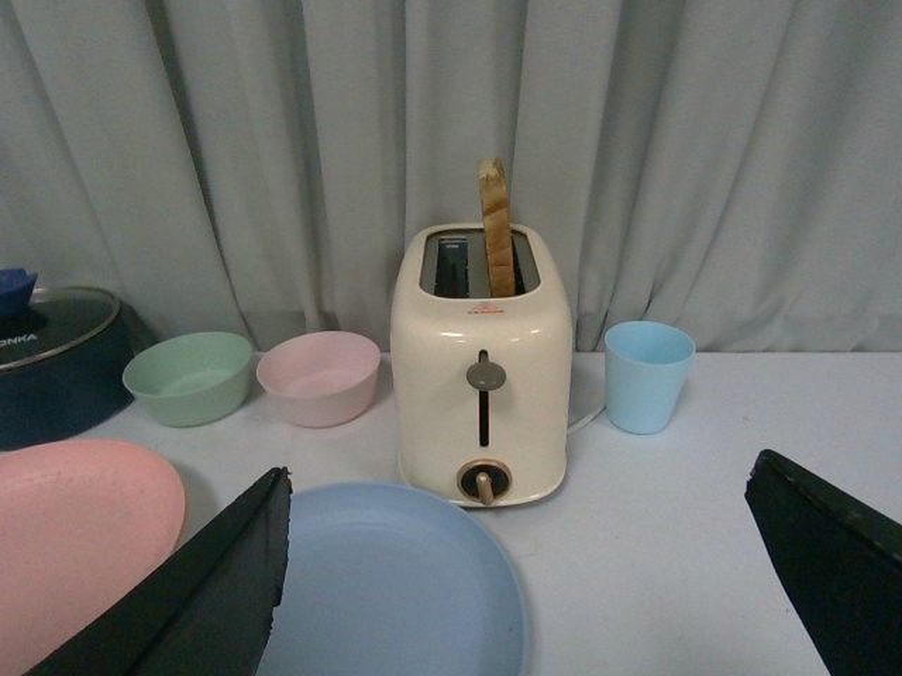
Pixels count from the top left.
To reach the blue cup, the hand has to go right.
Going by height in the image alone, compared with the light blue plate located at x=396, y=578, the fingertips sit higher.
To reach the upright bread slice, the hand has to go right.
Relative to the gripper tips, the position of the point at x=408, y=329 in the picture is higher.
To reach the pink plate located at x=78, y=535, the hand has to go left.
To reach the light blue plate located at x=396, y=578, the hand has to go left.
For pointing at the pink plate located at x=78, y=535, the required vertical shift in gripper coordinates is down.
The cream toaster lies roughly 9.9 in from the fingertips.
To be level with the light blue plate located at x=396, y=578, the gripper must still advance 6.8 in.
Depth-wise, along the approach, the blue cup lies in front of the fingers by 12.4 in.
